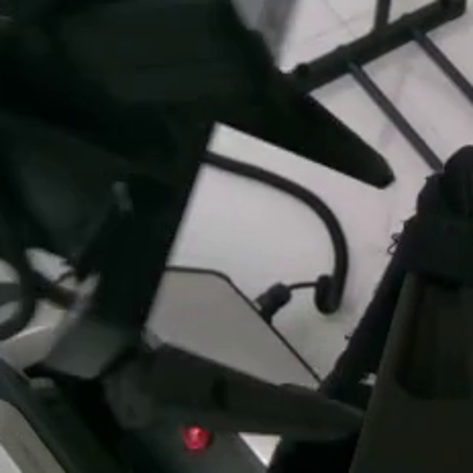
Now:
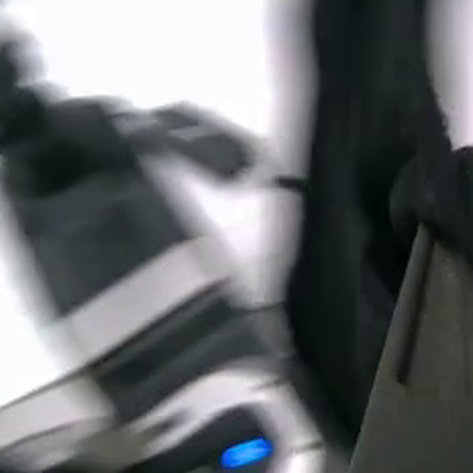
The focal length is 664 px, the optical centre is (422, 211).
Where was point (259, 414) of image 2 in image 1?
out of view
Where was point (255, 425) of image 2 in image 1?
out of view
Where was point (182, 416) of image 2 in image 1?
out of view
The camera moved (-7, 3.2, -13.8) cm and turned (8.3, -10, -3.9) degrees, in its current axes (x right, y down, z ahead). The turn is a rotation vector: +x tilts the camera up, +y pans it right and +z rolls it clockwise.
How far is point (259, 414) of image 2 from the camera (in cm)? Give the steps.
In image 1: out of view, so can't triangulate
Estimated depth ≈ 52.2 cm
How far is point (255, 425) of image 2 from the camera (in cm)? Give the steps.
In image 1: out of view, so can't triangulate
Estimated depth ≈ 51.9 cm
